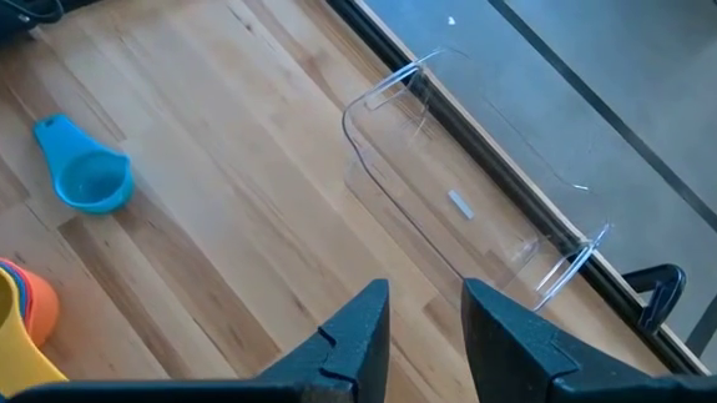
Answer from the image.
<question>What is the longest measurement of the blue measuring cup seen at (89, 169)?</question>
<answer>It's 10.7 centimeters long.</answer>
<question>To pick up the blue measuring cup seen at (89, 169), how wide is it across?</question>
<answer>It's about 6.0 centimeters across.</answer>
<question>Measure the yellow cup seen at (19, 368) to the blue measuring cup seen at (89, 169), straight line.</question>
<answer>They're about 19.0 centimeters apart.</answer>
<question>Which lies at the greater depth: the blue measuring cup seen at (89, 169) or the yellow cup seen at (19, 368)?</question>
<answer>The blue measuring cup is further.</answer>
